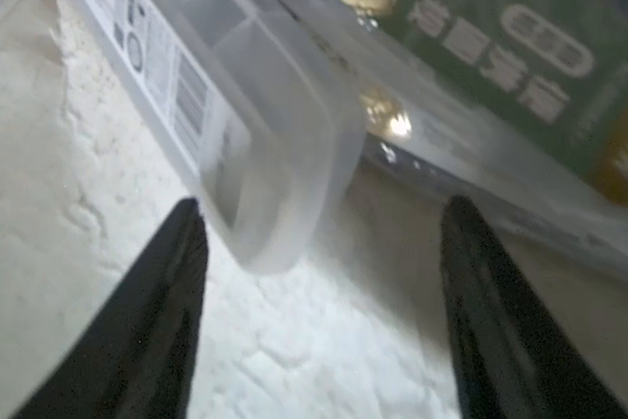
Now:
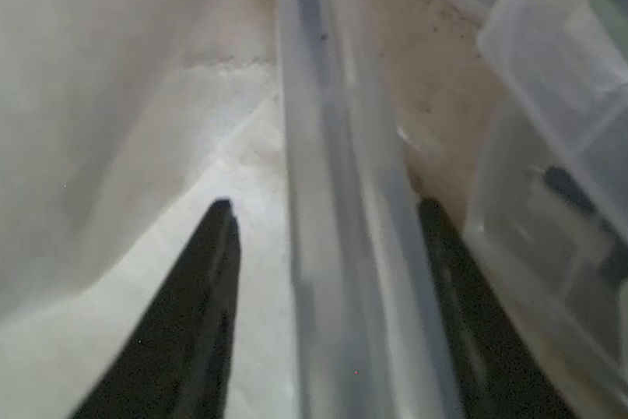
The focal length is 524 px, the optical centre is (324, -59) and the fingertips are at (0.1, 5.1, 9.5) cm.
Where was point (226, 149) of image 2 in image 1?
out of view
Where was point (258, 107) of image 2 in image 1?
out of view
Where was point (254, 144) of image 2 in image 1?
[14, 33]
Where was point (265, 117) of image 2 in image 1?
[24, 8]
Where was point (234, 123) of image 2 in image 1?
out of view
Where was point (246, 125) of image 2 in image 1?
[2, 15]
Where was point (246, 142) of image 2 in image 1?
[4, 32]
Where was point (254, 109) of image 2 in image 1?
out of view
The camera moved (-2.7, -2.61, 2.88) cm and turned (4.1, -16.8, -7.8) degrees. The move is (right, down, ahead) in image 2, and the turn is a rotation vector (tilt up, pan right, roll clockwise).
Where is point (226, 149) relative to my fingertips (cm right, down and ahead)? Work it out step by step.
Same point in image 1: out of view, so can't triangulate
Depth: about 14.3 cm
Right of the camera: about -2.7 cm
Down from the camera: about 5.3 cm
From the fingertips = (right, down, depth) - fingertips = (-2.7, 5.3, 14.3) - (0.1, 5.1, 9.5) = (-2.8, 0.2, 4.8) cm
Between the fingers? no
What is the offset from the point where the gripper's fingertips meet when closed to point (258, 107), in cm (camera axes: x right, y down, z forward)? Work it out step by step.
Same point in image 1: out of view, so can't triangulate
Depth: about 13.9 cm
Right of the camera: about -1.7 cm
Down from the camera: about 4.1 cm
From the fingertips = (right, down, depth) - fingertips = (-1.7, 4.1, 13.9) - (0.1, 5.1, 9.5) = (-1.8, -1.0, 4.4) cm
Between the fingers? no
